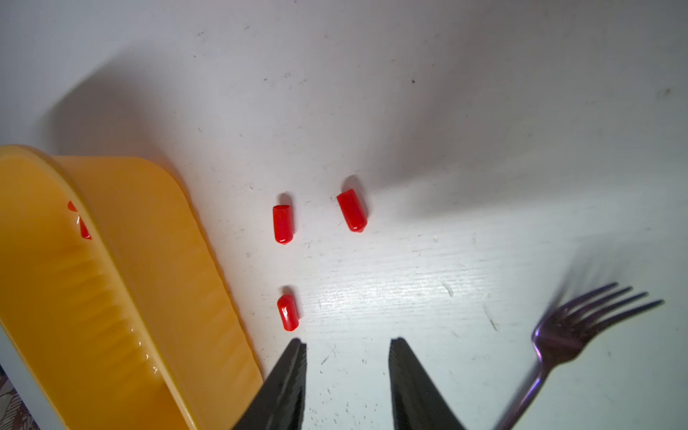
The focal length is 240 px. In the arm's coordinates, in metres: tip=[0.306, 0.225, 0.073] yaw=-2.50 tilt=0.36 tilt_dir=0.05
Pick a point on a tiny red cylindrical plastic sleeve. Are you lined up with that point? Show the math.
Tiny red cylindrical plastic sleeve: pixel (352, 209)
Going straight down, the gripper lands at: (375, 271)
Error right in the image ≈ -0.013 m
Error up in the image ≈ 0.039 m
Image right, in the arm's axes = (cos(yaw), sin(yaw)) = (cos(-2.50), sin(-2.50)) = (-0.801, -0.598)
Image up, in the arm's axes = (-sin(yaw), cos(yaw)) = (0.598, -0.801)
Move = error right · image right + error up · image up = -0.013 · (-0.801, -0.598) + 0.039 · (0.598, -0.801) = (0.034, -0.023) m
Goal = tip + move = (0.306, 0.225) + (0.034, -0.023) = (0.340, 0.202) m
Length of the move = √(0.034² + (-0.023)²) = 0.041 m
Lined up (within 0.02 m)? 0.041 ≥ 0.02, so no
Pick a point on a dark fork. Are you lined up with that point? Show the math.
Dark fork: pixel (569, 327)
Going straight down, the gripper lands at: (375, 271)
Error right in the image ≈ 0.105 m
Error up in the image ≈ -0.013 m
Image right, in the arm's axes = (cos(yaw), sin(yaw)) = (cos(-2.50), sin(-2.50)) = (-0.801, -0.598)
Image up, in the arm's axes = (-sin(yaw), cos(yaw)) = (0.598, -0.801)
Move = error right · image right + error up · image up = 0.105 · (-0.801, -0.598) + (-0.013) · (0.598, -0.801) = (-0.092, -0.052) m
Goal = tip + move = (0.306, 0.225) + (-0.092, -0.052) = (0.214, 0.173) m
Length of the move = √((-0.092)² + (-0.052)²) = 0.106 m
Lined up (within 0.02 m)? 0.106 ≥ 0.02, so no
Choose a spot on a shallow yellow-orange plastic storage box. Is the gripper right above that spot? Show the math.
Shallow yellow-orange plastic storage box: pixel (120, 321)
Going straight down, the gripper lands at: (375, 271)
Error right in the image ≈ -0.244 m
Error up in the image ≈ -0.085 m
Image right, in the arm's axes = (cos(yaw), sin(yaw)) = (cos(-2.50), sin(-2.50)) = (-0.801, -0.598)
Image up, in the arm's axes = (-sin(yaw), cos(yaw)) = (0.598, -0.801)
Move = error right · image right + error up · image up = -0.244 · (-0.801, -0.598) + (-0.085) · (0.598, -0.801) = (0.145, 0.214) m
Goal = tip + move = (0.306, 0.225) + (0.145, 0.214) = (0.451, 0.439) m
Length of the move = √(0.145² + 0.214²) = 0.258 m
Lined up (within 0.02 m)? 0.258 ≥ 0.02, so no
